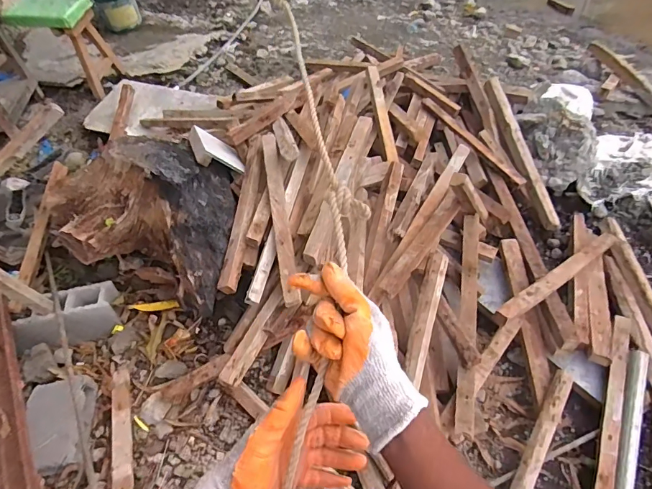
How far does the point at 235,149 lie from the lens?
178.3 centimetres

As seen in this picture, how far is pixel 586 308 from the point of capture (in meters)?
1.354

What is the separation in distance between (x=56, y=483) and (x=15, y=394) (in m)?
0.310

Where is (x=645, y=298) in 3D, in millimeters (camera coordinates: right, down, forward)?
(1056, 177, 1380)

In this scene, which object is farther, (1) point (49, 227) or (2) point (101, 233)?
(1) point (49, 227)

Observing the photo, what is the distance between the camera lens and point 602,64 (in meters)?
2.170

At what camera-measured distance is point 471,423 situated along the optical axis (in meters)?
1.172

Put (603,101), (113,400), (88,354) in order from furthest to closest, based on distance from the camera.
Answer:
(603,101) → (88,354) → (113,400)

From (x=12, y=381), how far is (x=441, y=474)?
144.5 centimetres

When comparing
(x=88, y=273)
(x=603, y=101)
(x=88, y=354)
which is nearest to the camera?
(x=88, y=354)

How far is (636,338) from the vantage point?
4.252 feet

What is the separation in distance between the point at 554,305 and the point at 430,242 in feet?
1.430

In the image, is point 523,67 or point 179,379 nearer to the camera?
point 179,379

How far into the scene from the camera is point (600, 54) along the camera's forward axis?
7.118 feet

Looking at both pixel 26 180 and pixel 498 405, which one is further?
pixel 26 180

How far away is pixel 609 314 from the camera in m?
1.340

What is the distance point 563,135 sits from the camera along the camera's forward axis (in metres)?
1.733

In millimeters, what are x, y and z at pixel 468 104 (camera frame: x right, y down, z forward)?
(730, -717, 2145)

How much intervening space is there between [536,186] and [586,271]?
418mm

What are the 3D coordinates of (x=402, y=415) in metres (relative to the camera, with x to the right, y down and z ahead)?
(0.068, 0.151, 0.371)

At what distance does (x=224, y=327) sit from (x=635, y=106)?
6.933 feet

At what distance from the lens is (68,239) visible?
58.62 inches

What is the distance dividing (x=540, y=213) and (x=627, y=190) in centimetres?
32.9
